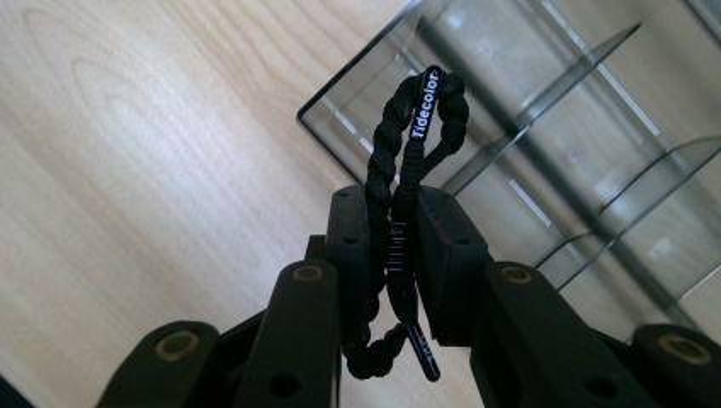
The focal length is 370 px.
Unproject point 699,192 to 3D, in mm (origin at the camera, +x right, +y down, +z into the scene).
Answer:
(158, -5, 171)

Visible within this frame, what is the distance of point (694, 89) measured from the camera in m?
0.166

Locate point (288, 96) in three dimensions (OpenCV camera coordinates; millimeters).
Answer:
(-33, -49, 169)

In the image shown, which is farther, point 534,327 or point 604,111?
point 604,111

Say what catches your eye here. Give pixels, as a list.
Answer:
- black braided band (417,128)
- clear plastic box (551,102)

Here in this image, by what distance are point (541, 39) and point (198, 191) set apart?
0.562 ft

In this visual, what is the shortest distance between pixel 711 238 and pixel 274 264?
8.13 inches

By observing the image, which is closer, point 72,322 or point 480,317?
point 480,317

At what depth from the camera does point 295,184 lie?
17.3 cm

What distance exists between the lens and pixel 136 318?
18.0cm

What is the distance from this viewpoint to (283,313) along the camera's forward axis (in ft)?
0.198

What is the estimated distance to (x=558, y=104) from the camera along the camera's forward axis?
167mm

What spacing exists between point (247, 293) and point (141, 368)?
0.429ft

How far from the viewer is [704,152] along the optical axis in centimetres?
16.8

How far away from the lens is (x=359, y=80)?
16.4cm

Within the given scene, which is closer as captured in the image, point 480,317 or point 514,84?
point 480,317

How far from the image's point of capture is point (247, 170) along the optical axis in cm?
17.2

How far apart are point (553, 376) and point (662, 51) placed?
18.4 cm
